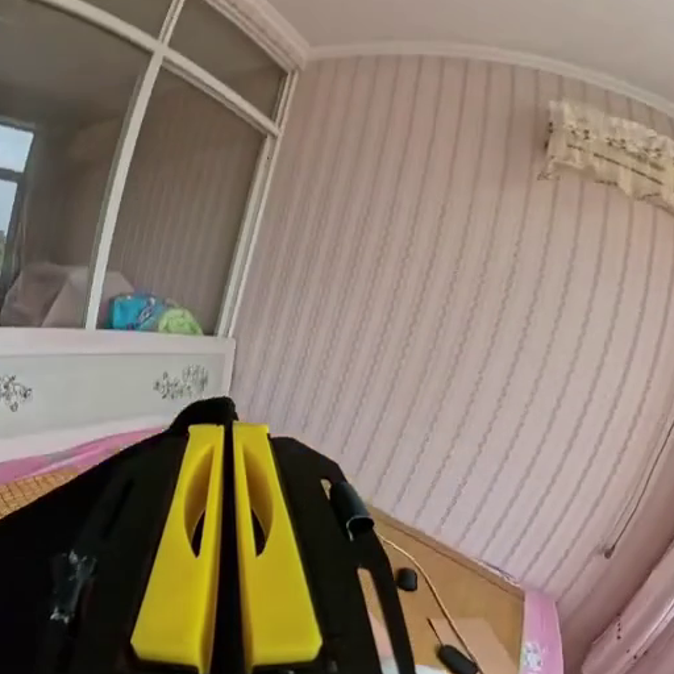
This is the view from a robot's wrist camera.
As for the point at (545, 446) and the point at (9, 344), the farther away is the point at (545, 446).
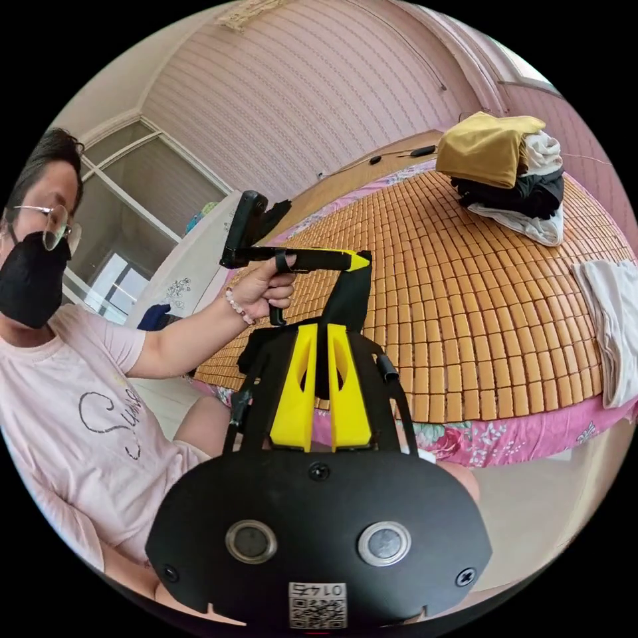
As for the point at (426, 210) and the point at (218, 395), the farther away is the point at (218, 395).
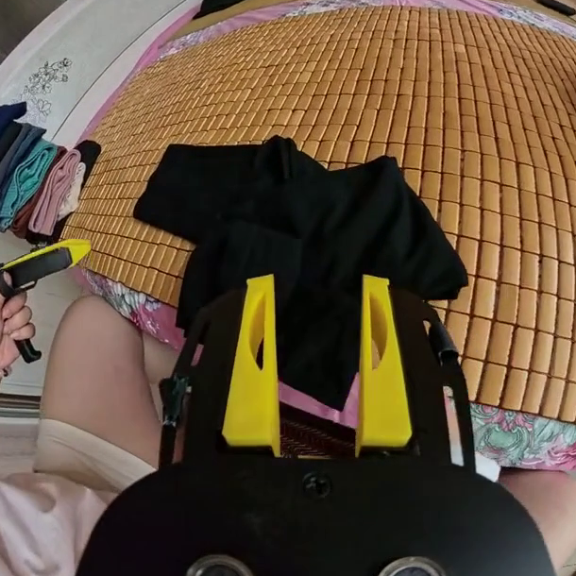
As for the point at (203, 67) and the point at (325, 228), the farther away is the point at (203, 67).
